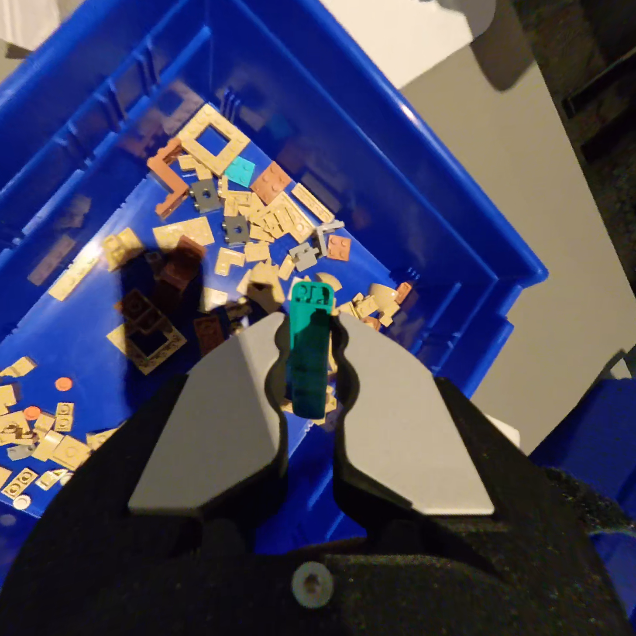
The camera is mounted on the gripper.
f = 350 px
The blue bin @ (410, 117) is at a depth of 159 millimetres.
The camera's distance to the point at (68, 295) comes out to 201 millimetres.
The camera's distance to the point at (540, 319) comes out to 320 millimetres.
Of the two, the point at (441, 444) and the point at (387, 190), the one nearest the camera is the point at (441, 444).
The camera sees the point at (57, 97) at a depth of 128 millimetres.
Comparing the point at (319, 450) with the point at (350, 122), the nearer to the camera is the point at (350, 122).
